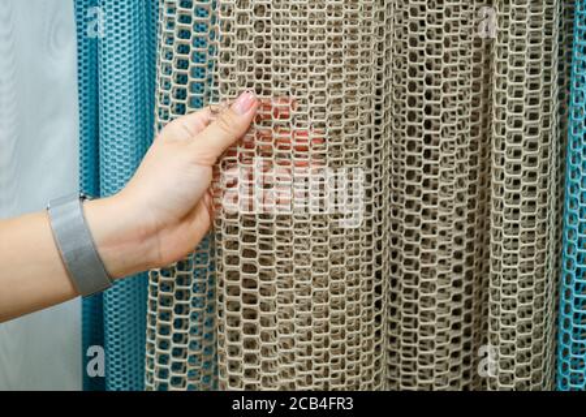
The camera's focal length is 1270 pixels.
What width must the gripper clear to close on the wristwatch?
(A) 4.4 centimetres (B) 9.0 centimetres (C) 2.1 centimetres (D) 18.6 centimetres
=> (C)
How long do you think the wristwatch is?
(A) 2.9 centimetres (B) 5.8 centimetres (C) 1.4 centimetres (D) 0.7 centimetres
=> (B)
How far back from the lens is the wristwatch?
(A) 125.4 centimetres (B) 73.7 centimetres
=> (B)
